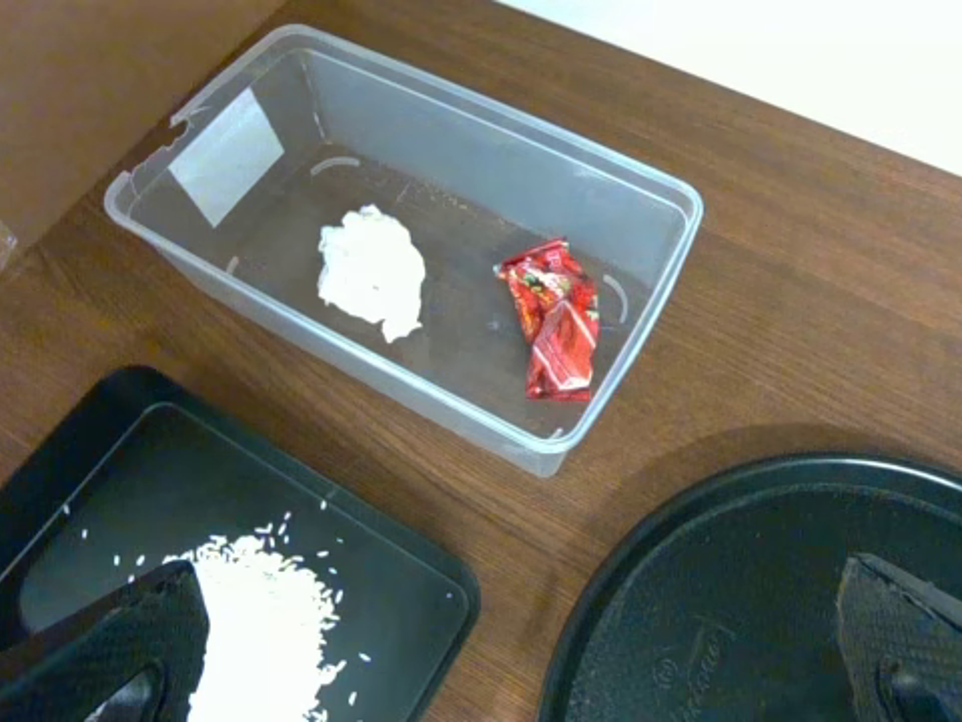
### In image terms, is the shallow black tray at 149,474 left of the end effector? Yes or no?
yes

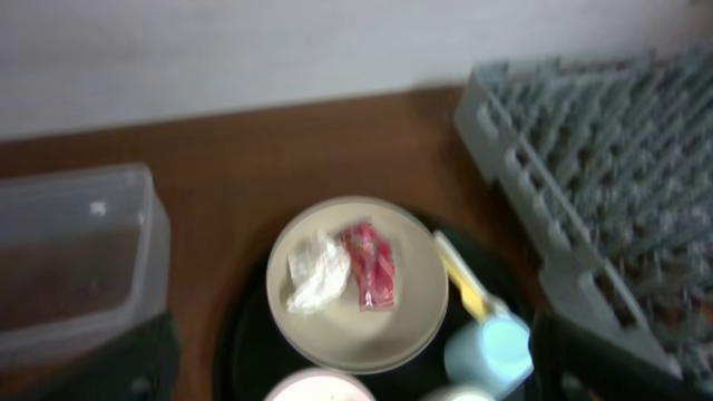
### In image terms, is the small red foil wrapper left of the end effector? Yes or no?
no

